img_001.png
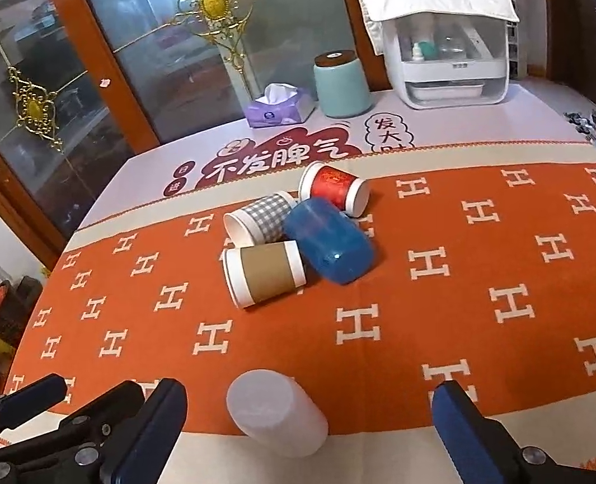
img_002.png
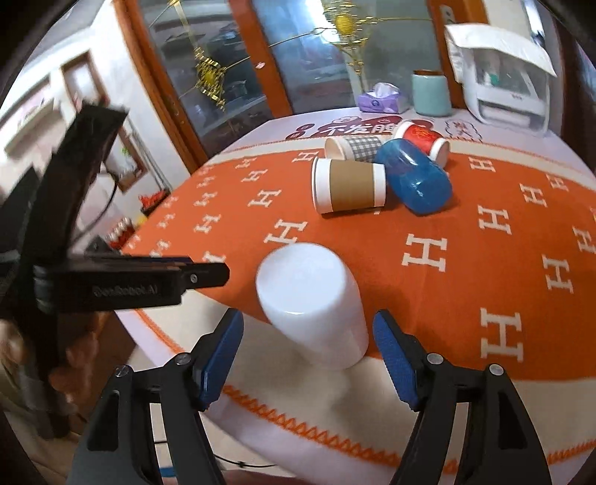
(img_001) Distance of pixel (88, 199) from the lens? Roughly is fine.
Roughly 128 cm.
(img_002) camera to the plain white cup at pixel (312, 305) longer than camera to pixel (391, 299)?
No.
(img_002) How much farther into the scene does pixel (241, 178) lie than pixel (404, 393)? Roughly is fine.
Roughly 40 cm.
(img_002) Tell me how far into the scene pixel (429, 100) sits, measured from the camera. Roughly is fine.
Roughly 45 cm.
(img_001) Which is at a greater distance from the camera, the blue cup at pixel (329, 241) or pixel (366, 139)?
Pixel (366, 139).
